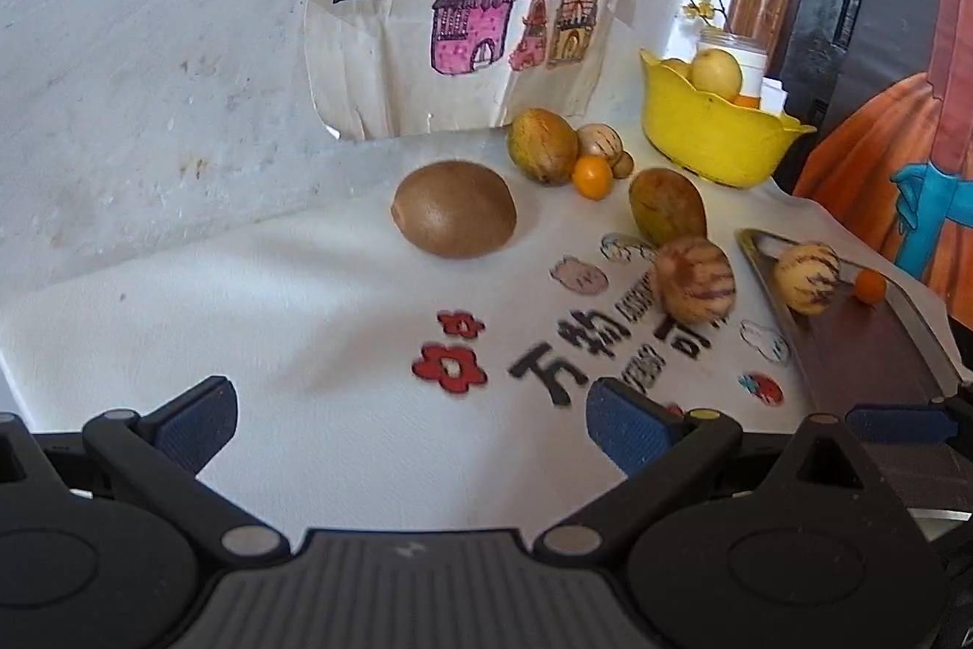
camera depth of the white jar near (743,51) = 47 cm
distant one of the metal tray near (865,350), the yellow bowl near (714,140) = the yellow bowl
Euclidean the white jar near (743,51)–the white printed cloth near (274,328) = 53 cm
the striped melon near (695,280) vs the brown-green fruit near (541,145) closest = the striped melon
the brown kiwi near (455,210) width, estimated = 7 cm
